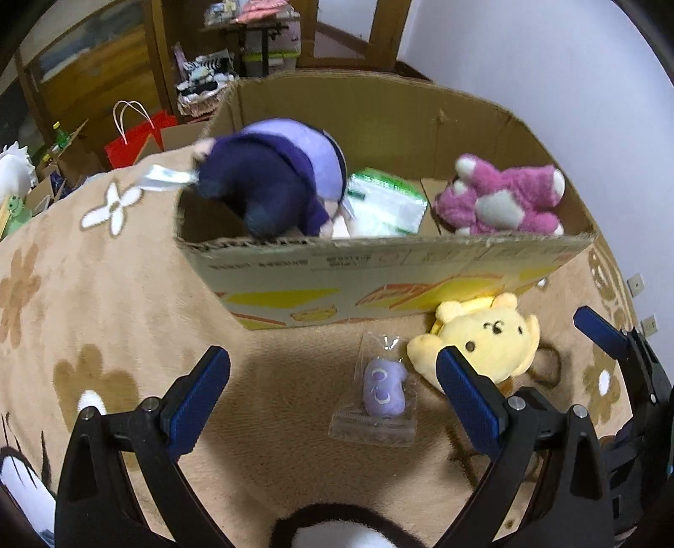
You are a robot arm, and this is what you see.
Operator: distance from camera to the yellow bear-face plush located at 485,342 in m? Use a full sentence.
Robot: The camera is separated from the yellow bear-face plush located at 485,342 by 0.137 m.
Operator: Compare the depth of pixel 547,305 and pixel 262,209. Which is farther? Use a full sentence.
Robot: In this photo, of pixel 547,305 and pixel 262,209, the more distant one is pixel 547,305.
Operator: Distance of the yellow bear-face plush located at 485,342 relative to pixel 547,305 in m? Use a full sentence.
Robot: A straight line from pixel 547,305 to the yellow bear-face plush located at 485,342 would be 0.140 m long.
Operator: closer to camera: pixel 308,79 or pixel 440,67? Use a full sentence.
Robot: Looking at pixel 308,79 and pixel 440,67, the camera sits closer to pixel 308,79.
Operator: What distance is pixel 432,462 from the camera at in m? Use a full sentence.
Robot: From the viewpoint of this photo, pixel 432,462 is 0.139 m away.
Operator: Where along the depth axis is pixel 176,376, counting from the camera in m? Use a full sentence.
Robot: From where the picture was taken, pixel 176,376 is about 0.147 m away.
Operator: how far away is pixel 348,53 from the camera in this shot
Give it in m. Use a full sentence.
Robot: Seen from the camera, pixel 348,53 lies at a depth of 1.357 m.
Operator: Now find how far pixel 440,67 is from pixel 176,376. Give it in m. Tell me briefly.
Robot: Straight-line distance, pixel 176,376 to pixel 440,67: 1.933 m.
